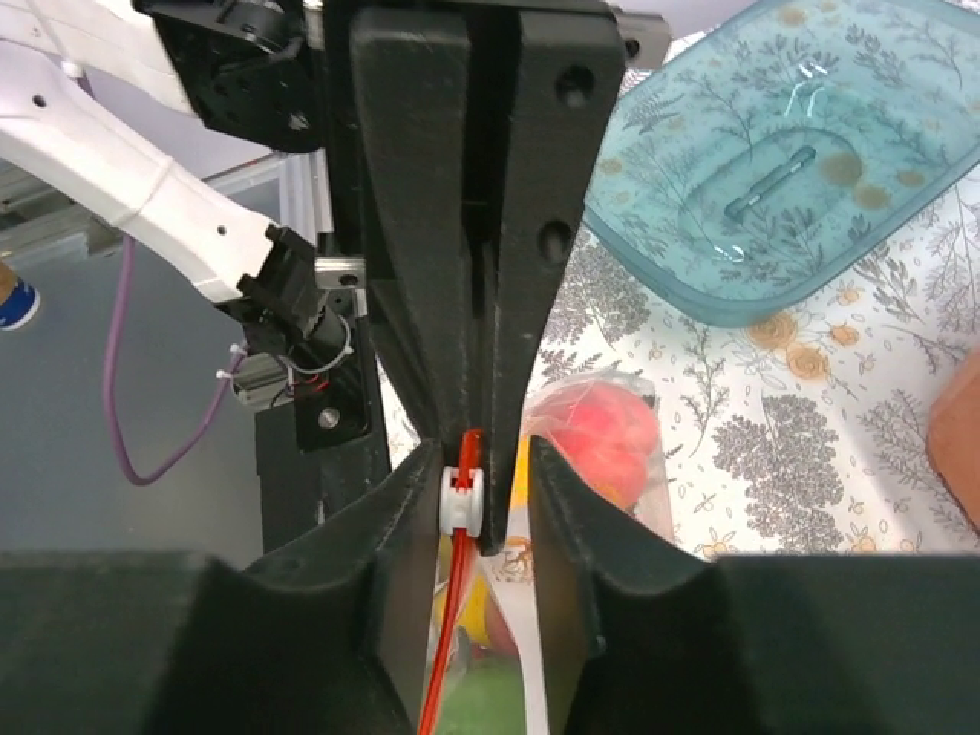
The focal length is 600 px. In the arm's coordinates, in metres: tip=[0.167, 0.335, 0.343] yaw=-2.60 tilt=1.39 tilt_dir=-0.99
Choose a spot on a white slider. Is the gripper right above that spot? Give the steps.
White slider: at (460, 499)
Where the gripper would land: (484, 451)
Gap right in the picture ≈ -0.005 m
Gap up in the picture ≈ -0.014 m
Picture right, in the arm's axes = (cos(yaw), sin(yaw)) = (cos(-2.60), sin(-2.60)) = (-0.857, -0.516)
Picture up, in the arm's axes = (-sin(yaw), cos(yaw)) = (0.516, -0.857)
Move = gap right * picture right + gap up * picture up = -0.005 * (-0.857, -0.516) + (-0.014) * (0.516, -0.857) = (-0.003, 0.015) m
Goal = tip + move = (0.167, 0.335) + (-0.003, 0.015) = (0.164, 0.350) m
Length of the move = sqrt((-0.003)^2 + 0.015^2) = 0.015 m
Lined up (within 0.02 m)? 0.015 < 0.02, so yes
